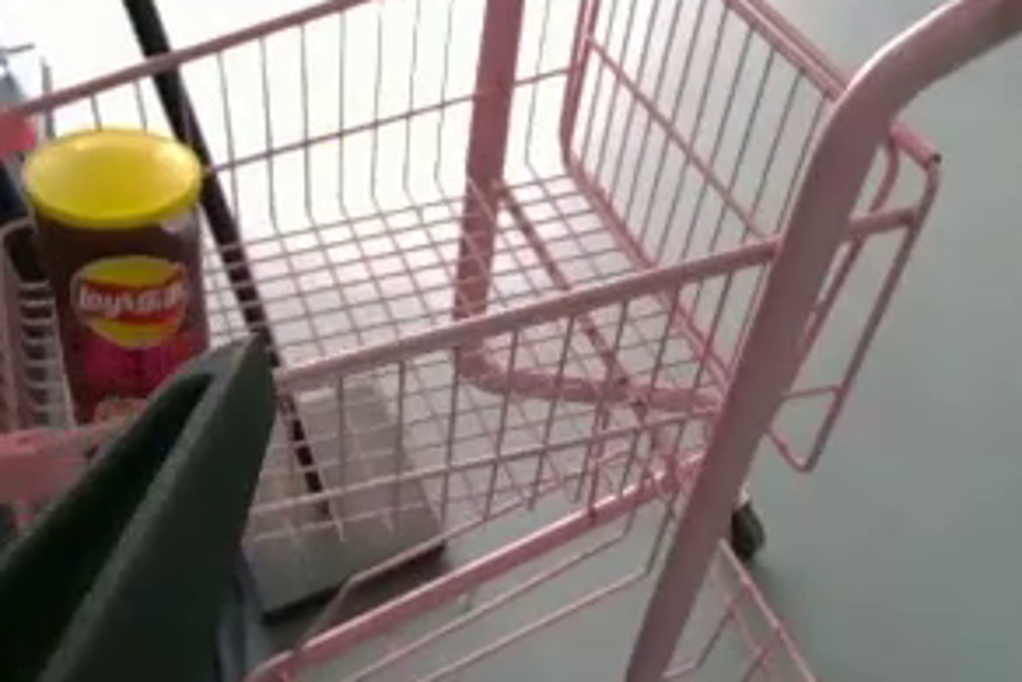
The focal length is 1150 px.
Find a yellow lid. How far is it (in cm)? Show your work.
Pixel: (113, 176)
Edge pixels: (26, 180), (197, 180)
Size in the image = 197 − 26 = 171 px
Real size ≈ 6.7 cm
Distance from the camera = focal length × real size / size in the image = 1150 × 6.7 / 171 = 45.1 cm
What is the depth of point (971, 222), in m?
1.79
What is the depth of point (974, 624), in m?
1.31
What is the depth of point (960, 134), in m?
1.95
